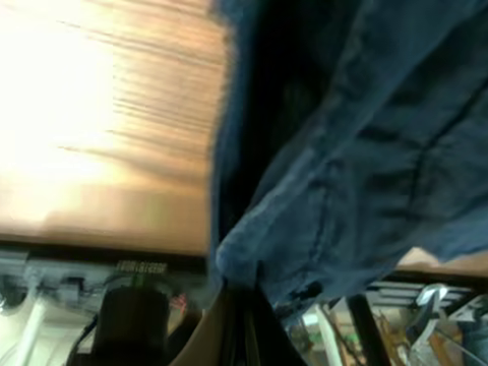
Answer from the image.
**Is the navy cloth seen at 390,150 on the left or right of the gripper as seen in the photo?
A: right B: left**
A: right

**How much does the wrist need to advance for the fingertips to be even with the navy cloth seen at 390,150?
A: 180 mm B: 67 mm C: 110 mm**
A: 180 mm

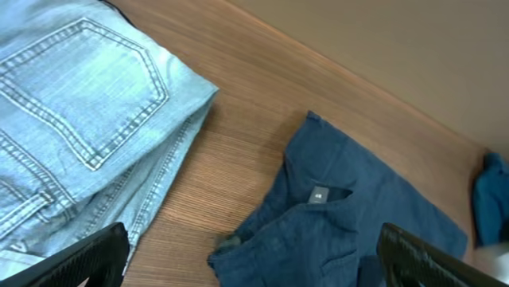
**Is the jeans seen at 105,102 on the left or right of the gripper as seen in the photo?
A: left B: right**
A: left

**How much does the wrist need to advance for the fingertips to be even with the jeans seen at 105,102?
A: 127 mm B: 187 mm**
B: 187 mm

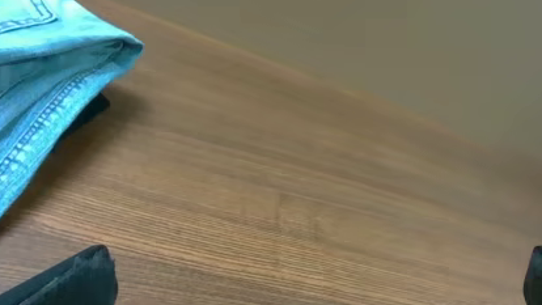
**Is the jeans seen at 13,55 on the left or right of the gripper as seen in the photo?
A: right B: left**
B: left

**How much does the wrist need to advance for the fingertips to be even with the jeans?
A: 84 mm B: 182 mm C: 393 mm**
B: 182 mm

